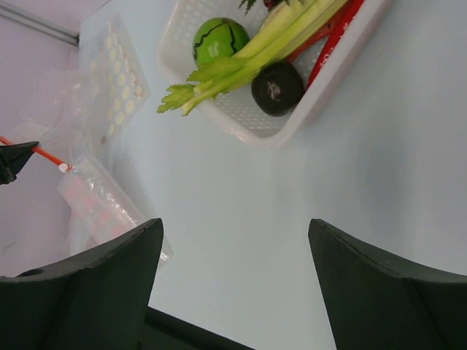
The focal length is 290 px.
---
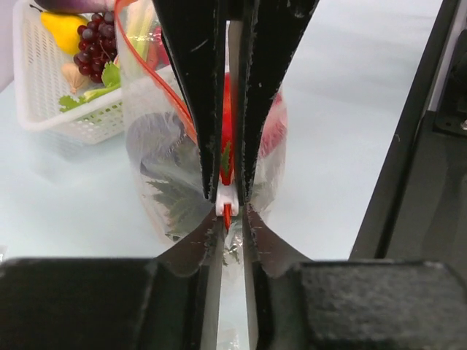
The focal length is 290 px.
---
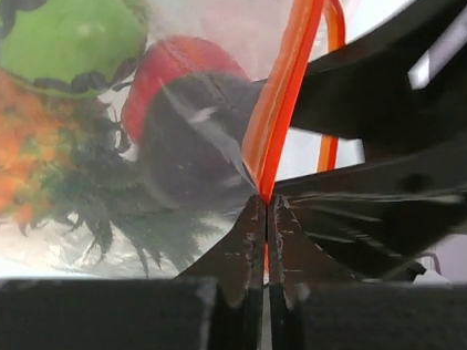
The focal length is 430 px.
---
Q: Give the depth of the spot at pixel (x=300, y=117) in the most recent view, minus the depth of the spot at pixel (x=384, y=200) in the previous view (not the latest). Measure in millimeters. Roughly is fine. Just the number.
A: -128
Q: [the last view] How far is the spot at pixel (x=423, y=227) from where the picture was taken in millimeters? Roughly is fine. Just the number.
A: 159
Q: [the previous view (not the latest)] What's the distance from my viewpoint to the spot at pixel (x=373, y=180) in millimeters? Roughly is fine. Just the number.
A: 360
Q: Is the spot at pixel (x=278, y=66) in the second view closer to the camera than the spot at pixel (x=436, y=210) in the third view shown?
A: yes
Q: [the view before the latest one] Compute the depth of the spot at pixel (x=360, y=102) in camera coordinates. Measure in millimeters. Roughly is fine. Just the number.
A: 418
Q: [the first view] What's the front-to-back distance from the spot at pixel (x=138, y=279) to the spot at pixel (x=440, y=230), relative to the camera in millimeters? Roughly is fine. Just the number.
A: 164
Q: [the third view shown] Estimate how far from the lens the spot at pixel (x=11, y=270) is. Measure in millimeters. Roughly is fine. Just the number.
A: 386
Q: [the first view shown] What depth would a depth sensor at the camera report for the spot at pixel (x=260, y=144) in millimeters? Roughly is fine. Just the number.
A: 288
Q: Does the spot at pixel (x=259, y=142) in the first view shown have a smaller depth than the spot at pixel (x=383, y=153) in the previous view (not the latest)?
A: yes
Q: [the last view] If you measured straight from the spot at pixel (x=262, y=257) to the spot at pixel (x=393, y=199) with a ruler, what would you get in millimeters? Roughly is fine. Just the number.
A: 76
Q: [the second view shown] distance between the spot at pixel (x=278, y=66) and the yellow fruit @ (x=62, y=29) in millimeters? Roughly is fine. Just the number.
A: 586
